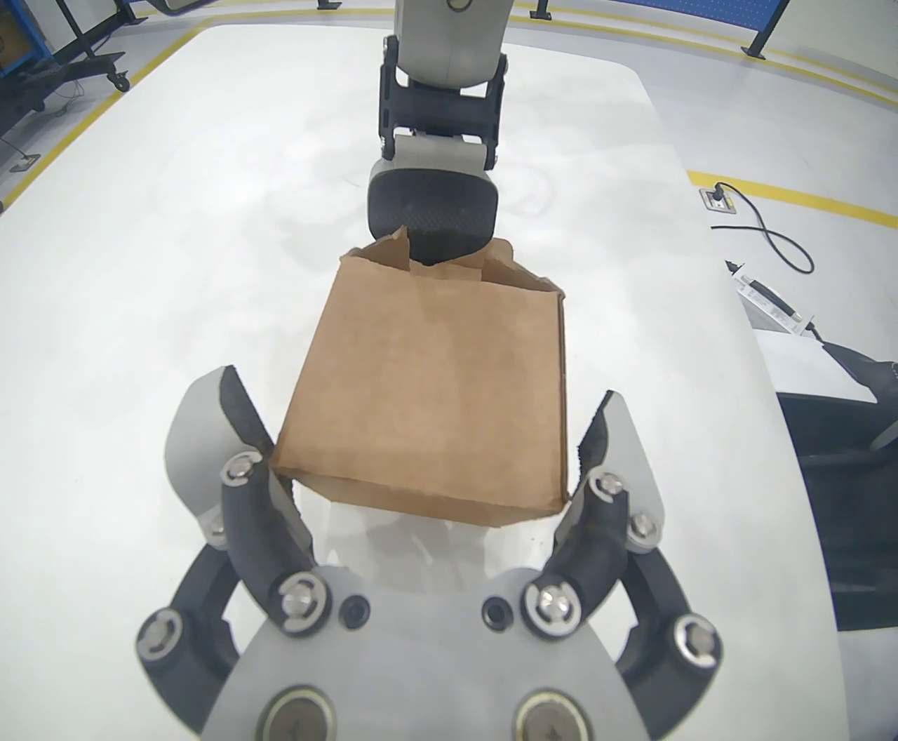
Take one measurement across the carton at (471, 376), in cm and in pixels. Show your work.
Physical span: about 8.4 cm
Endpoints: (309, 350), (565, 392)
Apparent span = sqrt((565 - 309)^2 + (392 - 350)^2) = 259 px
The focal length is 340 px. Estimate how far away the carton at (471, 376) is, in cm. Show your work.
Depth = focal length * physical span / apparent span = 340 * 8.4 / 259 = 11.0 cm
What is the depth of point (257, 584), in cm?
6.2
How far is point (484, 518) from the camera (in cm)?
11.1
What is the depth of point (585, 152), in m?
0.313
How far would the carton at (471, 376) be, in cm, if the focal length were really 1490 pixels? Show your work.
Depth = focal length * physical span / apparent span = 1490 * 8.4 / 259 = 48.3 cm
